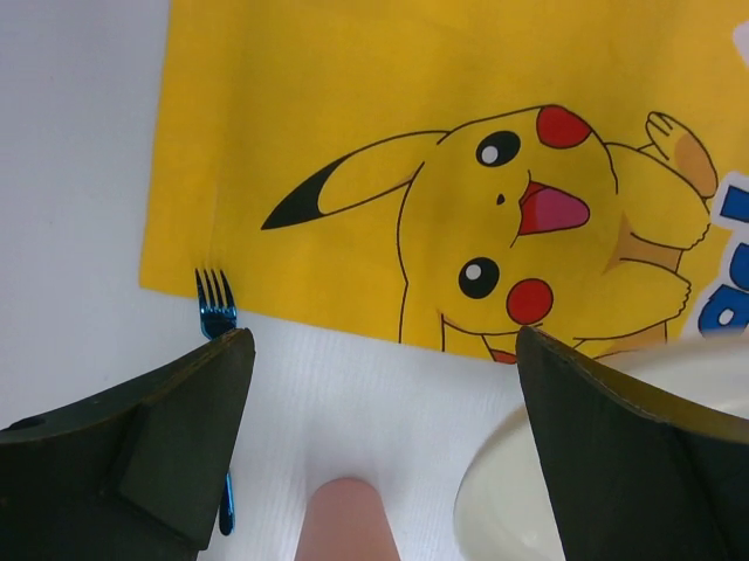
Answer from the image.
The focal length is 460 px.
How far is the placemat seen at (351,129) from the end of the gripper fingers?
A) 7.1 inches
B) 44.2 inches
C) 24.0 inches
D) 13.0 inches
A)

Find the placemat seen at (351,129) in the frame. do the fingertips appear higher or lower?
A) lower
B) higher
A)

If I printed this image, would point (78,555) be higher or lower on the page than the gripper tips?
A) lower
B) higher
A)

